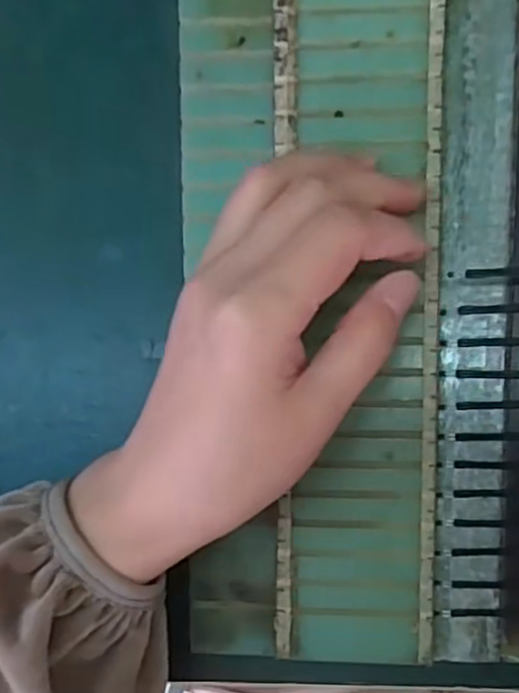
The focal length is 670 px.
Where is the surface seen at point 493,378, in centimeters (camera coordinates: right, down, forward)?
(9.2, 1.3, 25.5)

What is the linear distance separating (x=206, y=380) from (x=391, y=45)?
0.492 ft

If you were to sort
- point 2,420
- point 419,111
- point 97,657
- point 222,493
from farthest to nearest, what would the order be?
1. point 2,420
2. point 419,111
3. point 97,657
4. point 222,493

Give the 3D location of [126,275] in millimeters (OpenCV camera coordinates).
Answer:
(-51, -25, 298)

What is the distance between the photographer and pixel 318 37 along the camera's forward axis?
0.915 feet

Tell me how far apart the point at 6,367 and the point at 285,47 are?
0.169 metres

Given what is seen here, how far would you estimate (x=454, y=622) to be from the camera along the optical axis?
0.247 metres

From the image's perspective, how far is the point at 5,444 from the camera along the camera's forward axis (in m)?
0.306

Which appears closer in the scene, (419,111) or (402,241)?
(402,241)

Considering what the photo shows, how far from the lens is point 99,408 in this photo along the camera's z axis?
0.295 meters

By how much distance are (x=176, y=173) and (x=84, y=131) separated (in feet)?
0.142

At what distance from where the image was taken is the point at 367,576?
10.03 inches

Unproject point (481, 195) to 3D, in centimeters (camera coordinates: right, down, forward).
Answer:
(8.6, -5.5, 26.3)

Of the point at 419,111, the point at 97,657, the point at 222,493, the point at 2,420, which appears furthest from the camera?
the point at 2,420

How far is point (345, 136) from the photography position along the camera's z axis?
0.274 metres

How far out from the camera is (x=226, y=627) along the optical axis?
26.9 cm

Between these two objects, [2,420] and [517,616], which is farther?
[2,420]

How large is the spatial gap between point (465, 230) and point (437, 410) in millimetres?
69

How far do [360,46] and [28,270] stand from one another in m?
0.159

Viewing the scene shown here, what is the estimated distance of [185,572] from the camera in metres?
0.276

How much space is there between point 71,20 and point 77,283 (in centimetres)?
10.2

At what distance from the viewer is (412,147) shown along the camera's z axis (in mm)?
266

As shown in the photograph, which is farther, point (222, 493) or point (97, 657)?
point (97, 657)
